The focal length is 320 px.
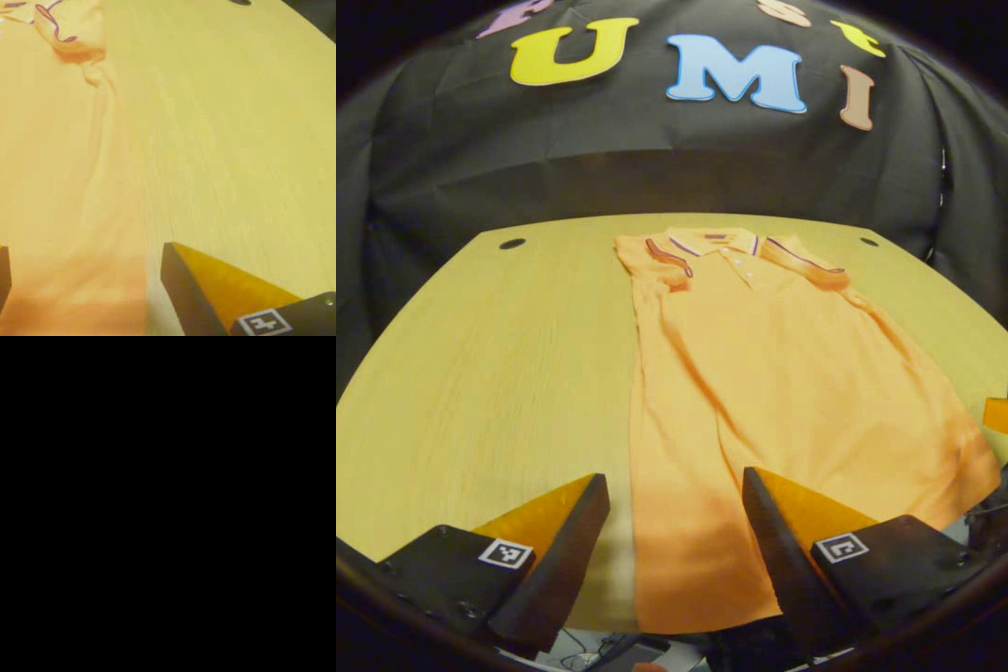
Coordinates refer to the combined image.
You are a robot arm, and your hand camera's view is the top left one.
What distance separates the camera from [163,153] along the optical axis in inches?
10.88

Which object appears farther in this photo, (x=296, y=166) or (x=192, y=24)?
(x=192, y=24)

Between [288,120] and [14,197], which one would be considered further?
[288,120]

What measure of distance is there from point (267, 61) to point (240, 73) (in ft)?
0.224

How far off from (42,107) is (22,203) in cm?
12.1

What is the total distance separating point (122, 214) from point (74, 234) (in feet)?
0.128

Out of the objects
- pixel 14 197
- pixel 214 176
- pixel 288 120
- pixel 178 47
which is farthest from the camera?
pixel 178 47

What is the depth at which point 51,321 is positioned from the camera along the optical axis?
0.557 ft

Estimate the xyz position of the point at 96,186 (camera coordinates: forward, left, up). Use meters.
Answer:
(0.241, 0.055, -0.017)

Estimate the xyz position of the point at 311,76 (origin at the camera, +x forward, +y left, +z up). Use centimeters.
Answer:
(41.2, -22.1, 13.8)

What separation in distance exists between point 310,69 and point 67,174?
0.392m

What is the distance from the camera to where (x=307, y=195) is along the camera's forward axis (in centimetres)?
27.5

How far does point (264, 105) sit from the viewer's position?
0.347 metres

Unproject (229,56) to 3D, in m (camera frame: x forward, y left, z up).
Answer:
(0.404, -0.092, 0.168)

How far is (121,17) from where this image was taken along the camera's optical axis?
17.21 inches

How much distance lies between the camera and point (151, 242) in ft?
0.729

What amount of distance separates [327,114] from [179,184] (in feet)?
0.786

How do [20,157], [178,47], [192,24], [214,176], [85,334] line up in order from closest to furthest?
[85,334]
[20,157]
[214,176]
[178,47]
[192,24]

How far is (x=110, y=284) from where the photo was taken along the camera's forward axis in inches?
7.69

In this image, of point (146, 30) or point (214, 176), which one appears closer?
point (214, 176)

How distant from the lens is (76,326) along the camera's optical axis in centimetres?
17.1

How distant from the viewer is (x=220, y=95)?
1.126 feet

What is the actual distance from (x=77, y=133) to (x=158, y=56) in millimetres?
178
